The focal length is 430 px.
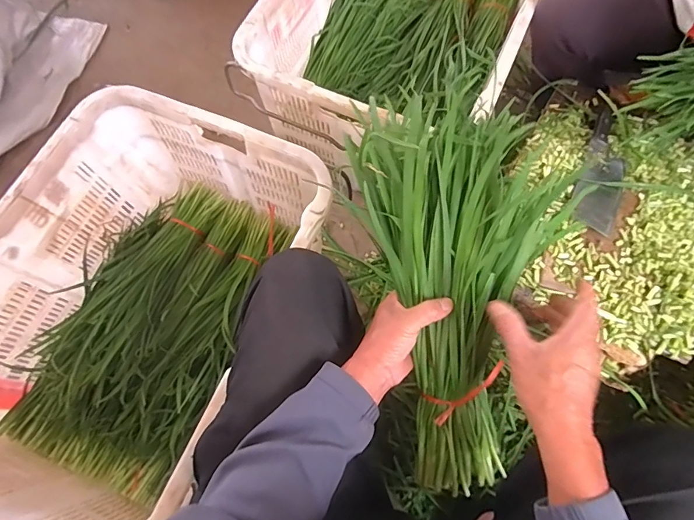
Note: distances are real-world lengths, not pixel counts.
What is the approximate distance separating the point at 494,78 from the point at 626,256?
0.368 metres

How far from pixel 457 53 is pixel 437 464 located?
0.840 meters

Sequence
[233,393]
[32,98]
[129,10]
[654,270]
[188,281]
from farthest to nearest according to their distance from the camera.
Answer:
[129,10]
[32,98]
[188,281]
[654,270]
[233,393]

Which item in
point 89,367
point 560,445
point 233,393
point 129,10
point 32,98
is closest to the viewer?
point 560,445

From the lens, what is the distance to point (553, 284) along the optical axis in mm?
682

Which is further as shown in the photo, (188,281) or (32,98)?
(32,98)

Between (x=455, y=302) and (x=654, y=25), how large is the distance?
2.258 ft

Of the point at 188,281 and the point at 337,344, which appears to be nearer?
the point at 337,344

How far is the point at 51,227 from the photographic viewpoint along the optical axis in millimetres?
745

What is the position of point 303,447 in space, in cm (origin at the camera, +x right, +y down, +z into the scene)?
(-4.4, 19.0, 43.3)

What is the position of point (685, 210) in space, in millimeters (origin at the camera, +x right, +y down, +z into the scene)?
(574, -85, 723)

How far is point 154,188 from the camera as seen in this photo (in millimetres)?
948

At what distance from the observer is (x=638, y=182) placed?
29.44 inches

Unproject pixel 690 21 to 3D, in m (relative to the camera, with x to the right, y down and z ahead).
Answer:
(0.627, -0.436, 0.780)

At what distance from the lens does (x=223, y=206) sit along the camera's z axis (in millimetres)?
929

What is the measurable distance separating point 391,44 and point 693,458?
0.981 m

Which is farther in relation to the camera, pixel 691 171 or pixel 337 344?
pixel 691 171

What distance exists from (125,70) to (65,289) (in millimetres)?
777

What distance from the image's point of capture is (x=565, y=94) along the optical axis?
2.768 ft

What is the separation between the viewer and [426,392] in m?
0.517

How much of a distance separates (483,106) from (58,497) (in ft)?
3.119

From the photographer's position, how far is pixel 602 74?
956 millimetres

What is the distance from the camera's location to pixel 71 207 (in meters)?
0.772
